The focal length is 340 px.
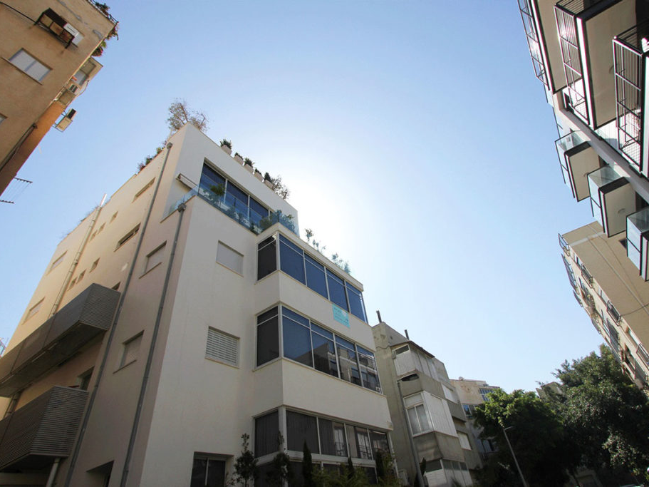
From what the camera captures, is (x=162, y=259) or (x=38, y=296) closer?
(x=162, y=259)

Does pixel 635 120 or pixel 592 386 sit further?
pixel 592 386

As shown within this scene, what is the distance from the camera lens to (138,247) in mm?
15050

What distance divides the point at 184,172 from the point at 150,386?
1070 cm

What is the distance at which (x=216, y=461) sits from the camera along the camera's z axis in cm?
964

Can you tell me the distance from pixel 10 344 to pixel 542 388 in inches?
2188

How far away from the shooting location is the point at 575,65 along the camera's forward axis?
12838 millimetres

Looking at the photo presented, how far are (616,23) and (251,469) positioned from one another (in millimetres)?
16080

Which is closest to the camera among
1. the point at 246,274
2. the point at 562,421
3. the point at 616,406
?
the point at 246,274

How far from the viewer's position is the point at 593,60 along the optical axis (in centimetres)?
1040

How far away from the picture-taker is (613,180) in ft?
42.9

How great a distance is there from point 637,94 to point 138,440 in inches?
678

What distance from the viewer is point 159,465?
830cm

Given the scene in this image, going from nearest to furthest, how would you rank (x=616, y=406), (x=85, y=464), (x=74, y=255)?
(x=85, y=464) → (x=74, y=255) → (x=616, y=406)

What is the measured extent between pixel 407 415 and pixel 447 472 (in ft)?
11.9

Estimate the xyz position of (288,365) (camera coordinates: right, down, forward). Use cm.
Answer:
(-116, 395, 1119)

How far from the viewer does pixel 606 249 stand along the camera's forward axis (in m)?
21.5

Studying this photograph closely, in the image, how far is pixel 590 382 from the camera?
28828 mm

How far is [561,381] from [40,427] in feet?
154

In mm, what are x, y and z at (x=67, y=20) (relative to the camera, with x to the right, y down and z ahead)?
(-11263, -9803, 15626)

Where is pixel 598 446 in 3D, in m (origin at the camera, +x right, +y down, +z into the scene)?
(25.62, 18.99, 30.86)

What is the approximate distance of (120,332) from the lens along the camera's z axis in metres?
12.2

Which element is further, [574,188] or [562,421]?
[562,421]
